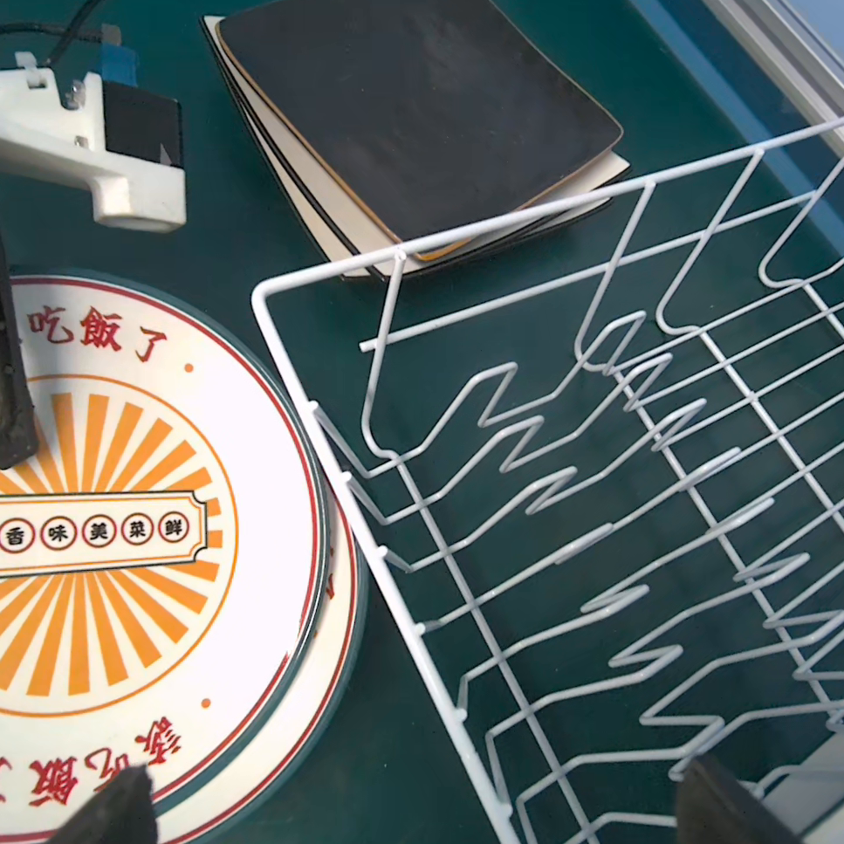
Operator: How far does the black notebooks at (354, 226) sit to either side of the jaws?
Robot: Something like 2.4 centimetres left.
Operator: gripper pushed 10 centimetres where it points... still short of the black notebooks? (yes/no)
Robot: Yes.
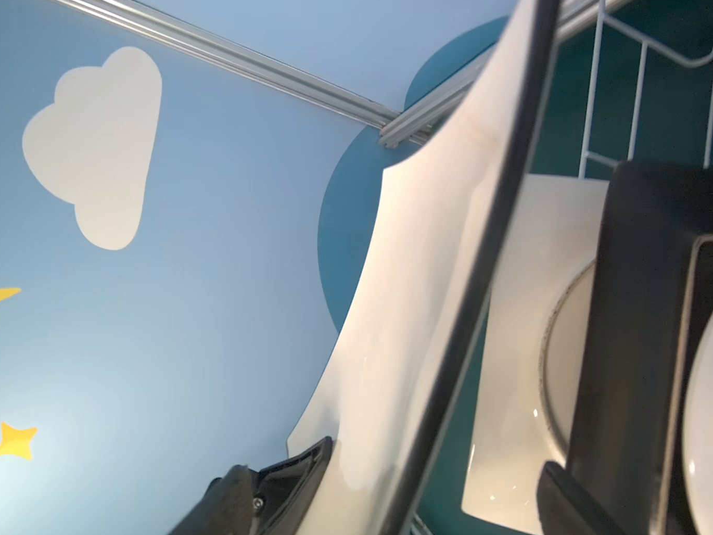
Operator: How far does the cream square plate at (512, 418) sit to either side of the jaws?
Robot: Something like 8.1 centimetres right.
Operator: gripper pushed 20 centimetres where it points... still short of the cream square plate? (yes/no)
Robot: No.
